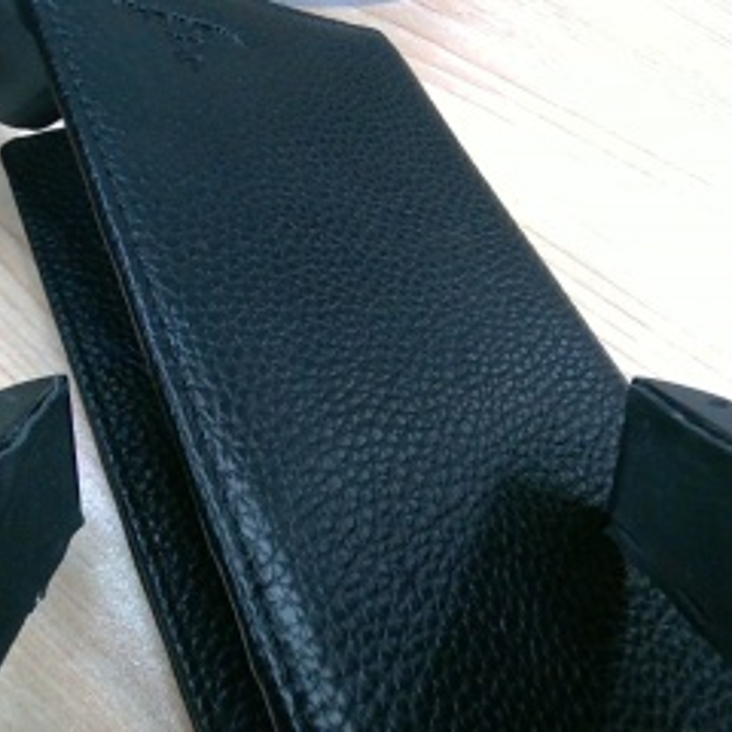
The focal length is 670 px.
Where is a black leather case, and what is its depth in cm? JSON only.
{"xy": [346, 376], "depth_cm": 9.0}
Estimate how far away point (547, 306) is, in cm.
11.0
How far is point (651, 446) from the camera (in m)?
0.080
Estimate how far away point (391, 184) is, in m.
0.115
